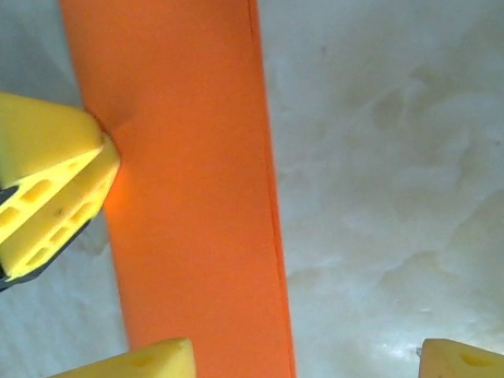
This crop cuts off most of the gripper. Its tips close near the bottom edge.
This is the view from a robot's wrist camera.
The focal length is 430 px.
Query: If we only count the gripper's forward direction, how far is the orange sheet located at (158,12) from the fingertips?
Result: 3.5 inches
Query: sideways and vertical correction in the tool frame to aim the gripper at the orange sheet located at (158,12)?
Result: left 2.0 inches, up 2.6 inches
